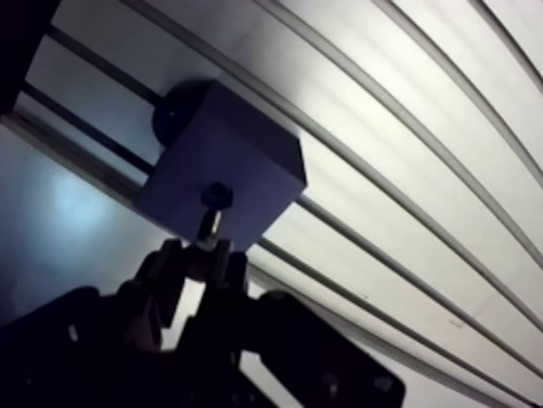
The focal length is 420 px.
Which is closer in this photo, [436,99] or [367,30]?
[367,30]

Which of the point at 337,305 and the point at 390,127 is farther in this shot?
the point at 337,305

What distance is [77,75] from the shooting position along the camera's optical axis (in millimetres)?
267

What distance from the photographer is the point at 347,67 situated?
27.5 cm

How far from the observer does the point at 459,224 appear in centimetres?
33.1

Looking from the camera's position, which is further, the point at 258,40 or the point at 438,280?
the point at 438,280

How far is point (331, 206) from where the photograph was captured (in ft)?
1.06

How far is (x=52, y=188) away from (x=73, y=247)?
5.9 cm

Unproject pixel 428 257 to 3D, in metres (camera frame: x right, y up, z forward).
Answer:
(0.140, -0.047, 0.349)

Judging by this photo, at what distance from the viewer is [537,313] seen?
392 mm

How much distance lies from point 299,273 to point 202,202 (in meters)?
0.15

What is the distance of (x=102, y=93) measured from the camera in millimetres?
275

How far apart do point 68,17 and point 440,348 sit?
1.578 ft

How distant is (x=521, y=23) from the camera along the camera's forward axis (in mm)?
243

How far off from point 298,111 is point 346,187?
69 mm

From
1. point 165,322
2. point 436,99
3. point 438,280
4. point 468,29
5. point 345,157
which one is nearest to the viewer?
point 165,322

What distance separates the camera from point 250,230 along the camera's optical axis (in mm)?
249

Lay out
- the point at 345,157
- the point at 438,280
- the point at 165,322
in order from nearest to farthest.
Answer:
1. the point at 165,322
2. the point at 345,157
3. the point at 438,280

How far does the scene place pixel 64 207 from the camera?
309 millimetres

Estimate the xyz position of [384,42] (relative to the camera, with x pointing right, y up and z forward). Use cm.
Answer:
(7.6, 10.9, 25.8)

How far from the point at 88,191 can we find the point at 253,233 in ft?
0.47

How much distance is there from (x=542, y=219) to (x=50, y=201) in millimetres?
434

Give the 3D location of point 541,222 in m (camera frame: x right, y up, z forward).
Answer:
(0.254, -0.016, 0.331)
